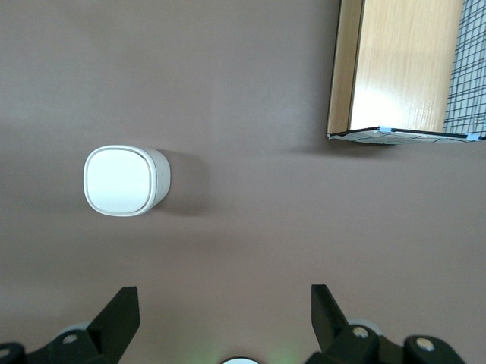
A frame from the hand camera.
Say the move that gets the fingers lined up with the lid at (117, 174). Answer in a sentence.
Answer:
It needs 223 millimetres to the left and 21 millimetres up.
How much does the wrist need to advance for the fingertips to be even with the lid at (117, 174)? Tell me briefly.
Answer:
372 millimetres along the approach axis.
